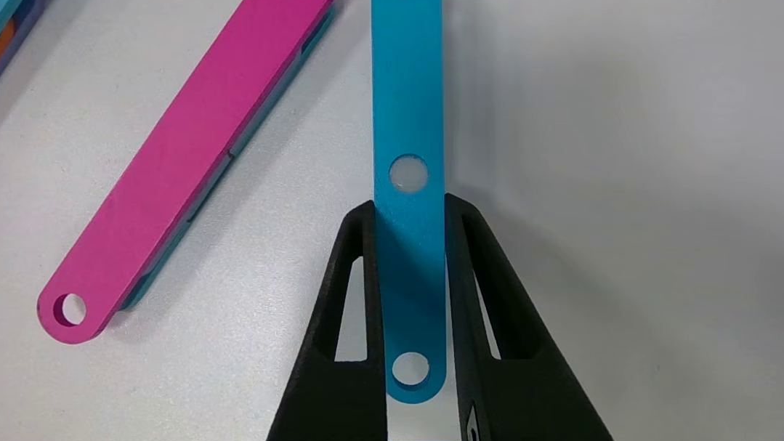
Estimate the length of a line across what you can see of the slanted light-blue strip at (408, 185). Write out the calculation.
Real size ~ 1.8 cm
Edges: (374, 186), (445, 185)
Size in pixels = sqrt((445 - 374)**2 + (186 - 185)**2) = 71 px
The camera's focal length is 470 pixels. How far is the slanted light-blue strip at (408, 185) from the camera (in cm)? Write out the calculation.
Depth = focal length * real size / size in pixels = 470 * 1.8 / 71 = 11.9 cm
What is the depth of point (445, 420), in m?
0.138
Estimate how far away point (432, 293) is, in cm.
12.2
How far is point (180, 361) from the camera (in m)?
0.142
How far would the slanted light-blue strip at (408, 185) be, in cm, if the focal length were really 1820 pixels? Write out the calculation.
Depth = focal length * real size / size in pixels = 1820 * 1.8 / 71 = 46.1 cm
